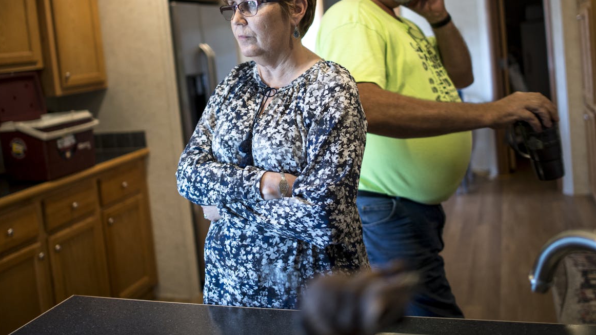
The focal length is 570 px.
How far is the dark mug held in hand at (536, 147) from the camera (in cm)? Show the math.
Edges: (554, 124), (554, 180)
Real size ≈ 14.4 cm
Size in the image = 180 − 124 = 56 px
Depth = focal length × real size / size in the image = 570 × 14.4 / 56 = 146.6 cm
